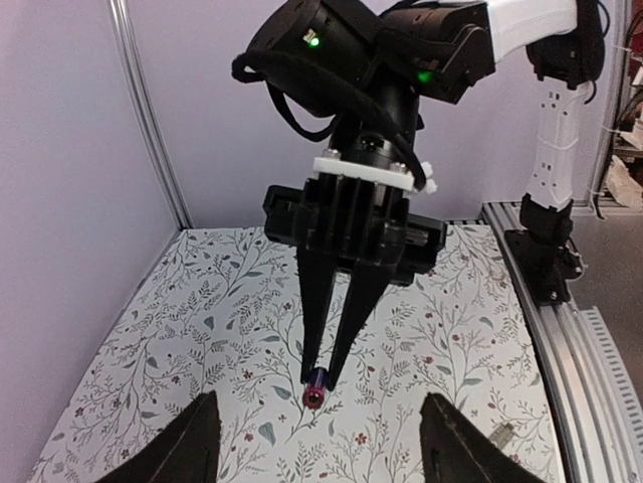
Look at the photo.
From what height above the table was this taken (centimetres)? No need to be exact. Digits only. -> 40
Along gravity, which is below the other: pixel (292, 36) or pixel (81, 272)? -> pixel (81, 272)
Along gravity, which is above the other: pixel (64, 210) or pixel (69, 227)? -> pixel (64, 210)
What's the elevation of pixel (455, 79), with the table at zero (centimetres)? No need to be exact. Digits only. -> 36
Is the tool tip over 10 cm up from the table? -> yes
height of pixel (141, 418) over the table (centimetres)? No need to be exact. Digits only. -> 0
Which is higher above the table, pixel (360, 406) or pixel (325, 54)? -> pixel (325, 54)
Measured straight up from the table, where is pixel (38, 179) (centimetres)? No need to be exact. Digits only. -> 29
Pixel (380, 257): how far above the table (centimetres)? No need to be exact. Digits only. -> 34
